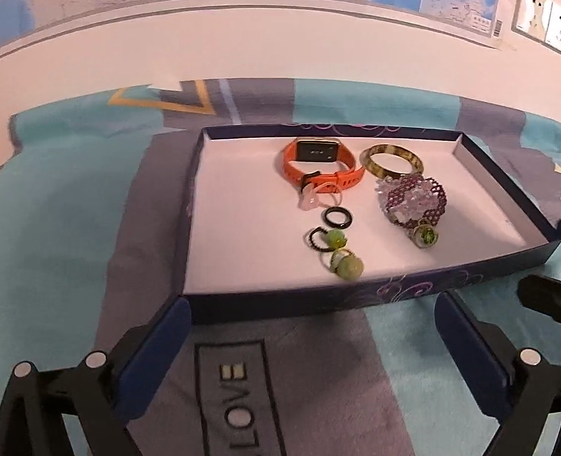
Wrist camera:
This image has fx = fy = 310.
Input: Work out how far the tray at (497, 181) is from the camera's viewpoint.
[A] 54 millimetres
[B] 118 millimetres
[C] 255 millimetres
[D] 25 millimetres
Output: C
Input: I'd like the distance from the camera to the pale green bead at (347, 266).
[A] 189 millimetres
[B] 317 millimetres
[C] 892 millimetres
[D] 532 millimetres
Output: A
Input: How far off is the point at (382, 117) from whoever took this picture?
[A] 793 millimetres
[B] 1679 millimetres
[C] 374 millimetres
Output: C
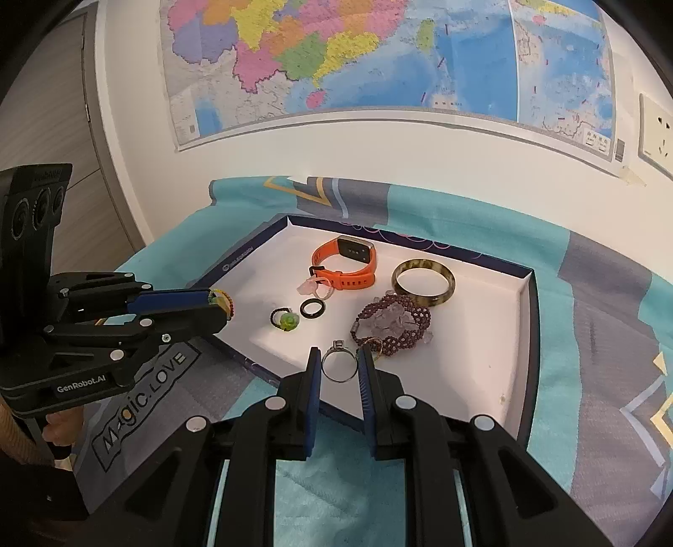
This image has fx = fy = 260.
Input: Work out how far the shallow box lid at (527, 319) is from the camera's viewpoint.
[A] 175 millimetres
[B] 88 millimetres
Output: A
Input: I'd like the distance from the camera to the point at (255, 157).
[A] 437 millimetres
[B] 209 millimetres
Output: A
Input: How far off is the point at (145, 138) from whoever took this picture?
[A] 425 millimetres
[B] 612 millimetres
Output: B
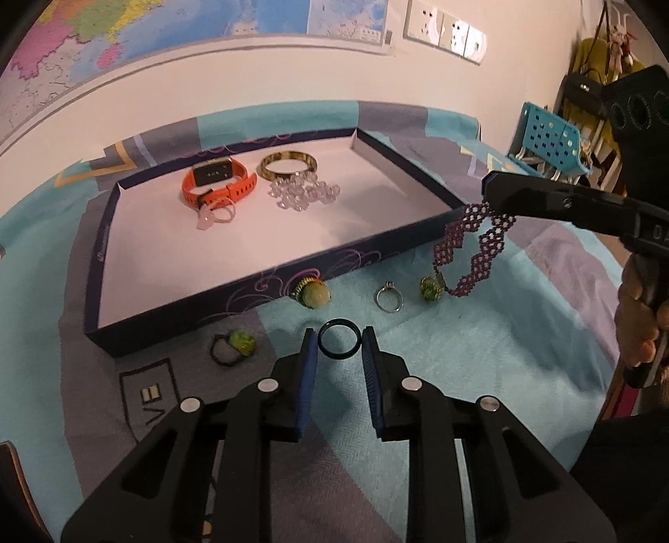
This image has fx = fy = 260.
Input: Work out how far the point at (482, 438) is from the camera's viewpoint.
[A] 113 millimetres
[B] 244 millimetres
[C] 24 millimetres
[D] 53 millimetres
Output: D
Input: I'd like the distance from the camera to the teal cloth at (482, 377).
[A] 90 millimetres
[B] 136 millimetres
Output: B
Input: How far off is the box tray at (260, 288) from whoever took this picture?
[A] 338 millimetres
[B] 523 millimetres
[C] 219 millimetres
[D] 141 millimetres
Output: D
